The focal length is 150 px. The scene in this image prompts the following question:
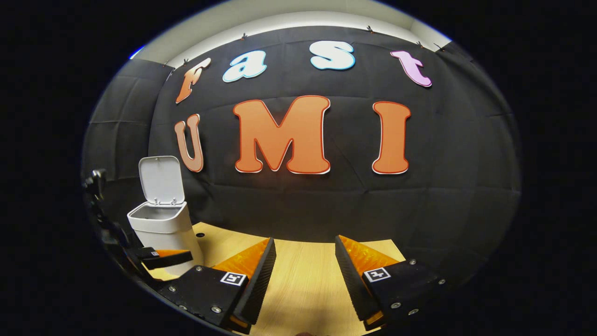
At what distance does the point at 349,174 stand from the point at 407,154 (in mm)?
229

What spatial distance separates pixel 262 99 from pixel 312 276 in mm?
689

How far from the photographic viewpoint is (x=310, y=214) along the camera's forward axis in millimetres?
517

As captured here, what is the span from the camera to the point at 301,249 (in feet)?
1.685

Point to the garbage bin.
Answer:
(163,228)

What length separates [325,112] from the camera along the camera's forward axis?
1.406 feet

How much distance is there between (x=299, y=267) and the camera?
1.312ft

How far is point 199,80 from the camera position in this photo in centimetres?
52.7

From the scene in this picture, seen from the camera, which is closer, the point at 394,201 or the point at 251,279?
the point at 251,279

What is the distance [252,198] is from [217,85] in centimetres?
60.6

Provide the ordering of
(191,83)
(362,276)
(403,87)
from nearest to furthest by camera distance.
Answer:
1. (362,276)
2. (403,87)
3. (191,83)

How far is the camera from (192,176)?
0.584m

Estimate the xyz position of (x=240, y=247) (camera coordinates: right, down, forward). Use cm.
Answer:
(-23.8, 34.8, 50.5)

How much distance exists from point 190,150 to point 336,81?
69.1cm

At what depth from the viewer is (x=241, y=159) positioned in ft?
1.660

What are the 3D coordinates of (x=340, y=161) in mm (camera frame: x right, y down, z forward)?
(130, -38, 449)

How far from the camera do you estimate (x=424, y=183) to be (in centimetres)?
41.1

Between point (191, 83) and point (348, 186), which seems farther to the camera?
point (191, 83)
